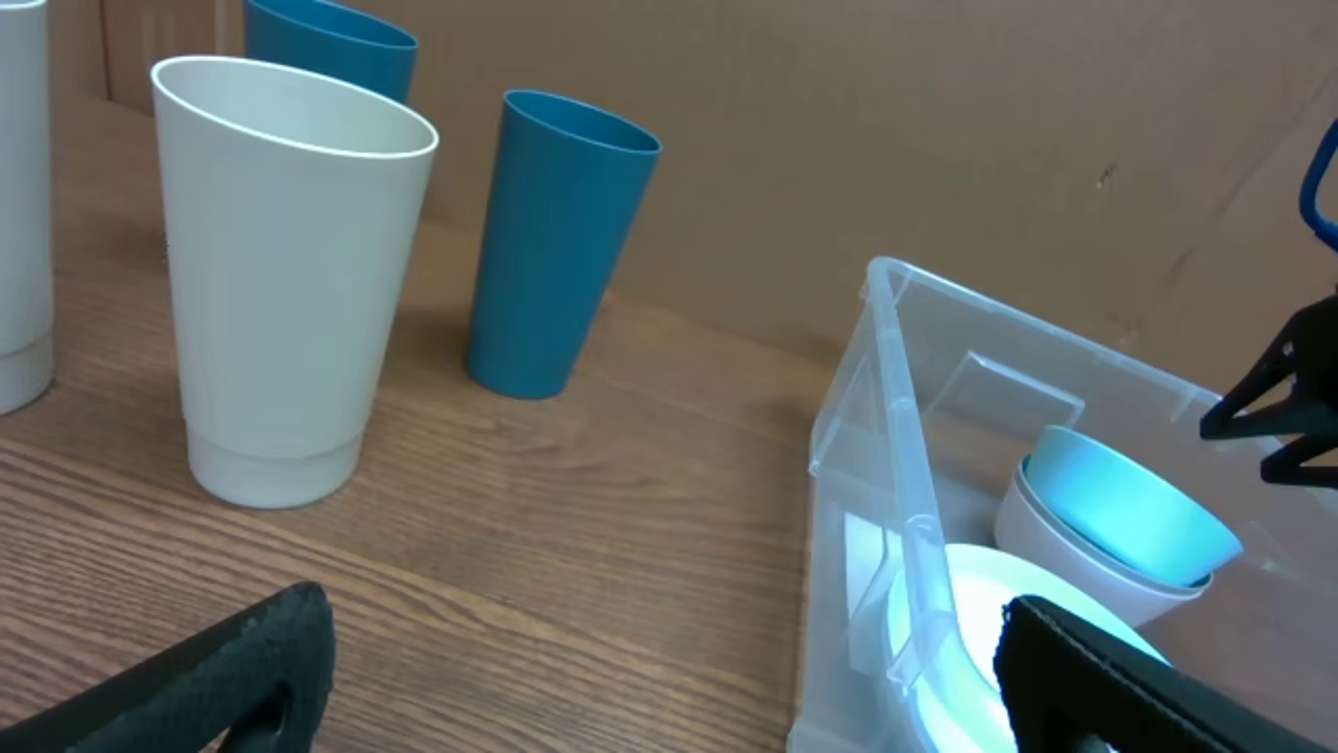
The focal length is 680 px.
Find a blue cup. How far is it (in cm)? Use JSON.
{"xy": [578, 155], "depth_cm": 33.7}
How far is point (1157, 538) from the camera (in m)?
0.377
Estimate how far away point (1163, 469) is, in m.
0.478
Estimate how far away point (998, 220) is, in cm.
55.6
